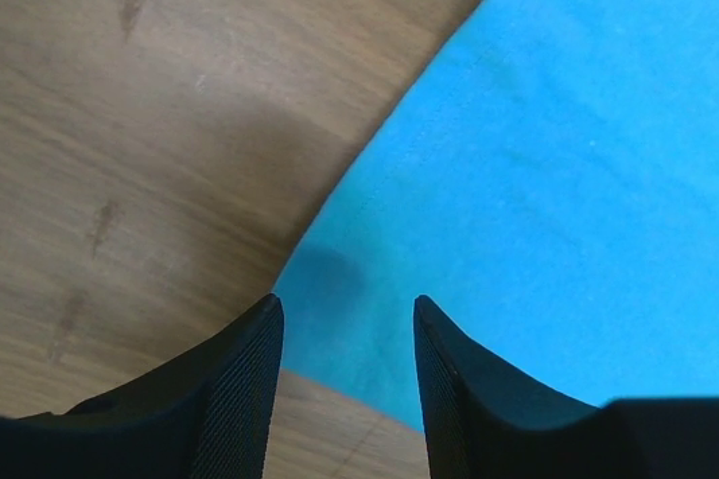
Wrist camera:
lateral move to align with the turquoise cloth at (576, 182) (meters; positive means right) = 0.079
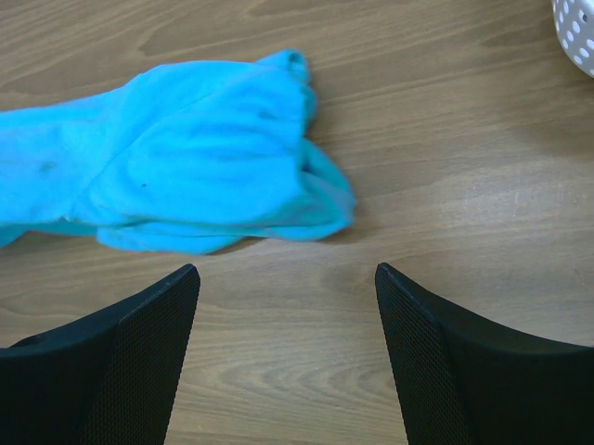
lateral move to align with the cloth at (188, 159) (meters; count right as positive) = -0.067
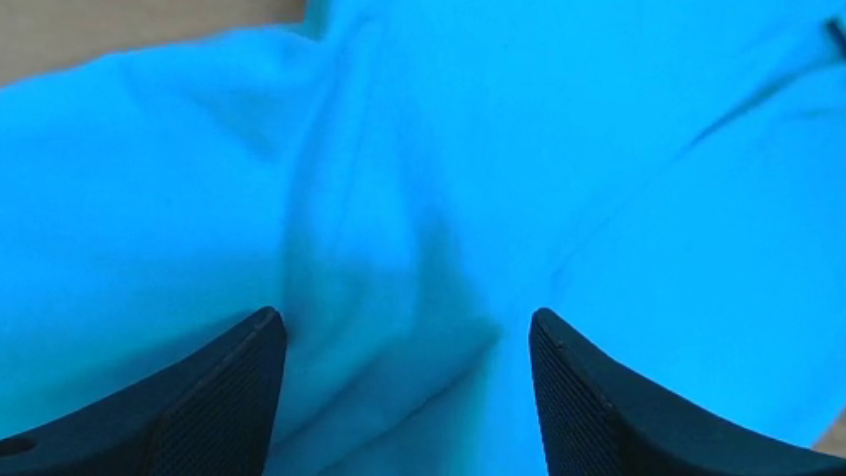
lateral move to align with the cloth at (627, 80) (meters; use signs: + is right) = 0.064
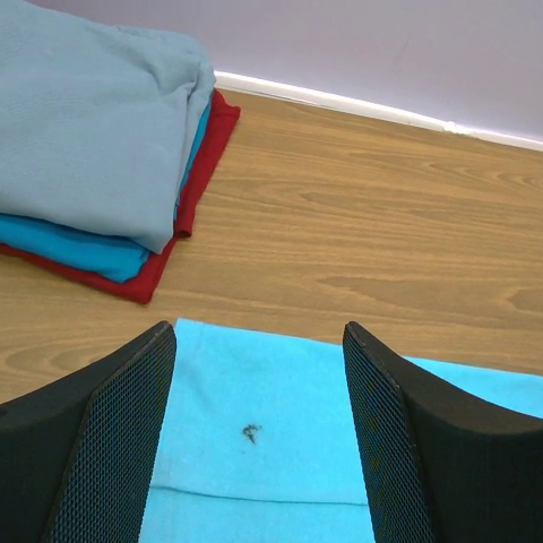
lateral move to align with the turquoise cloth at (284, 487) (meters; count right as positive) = 0.012
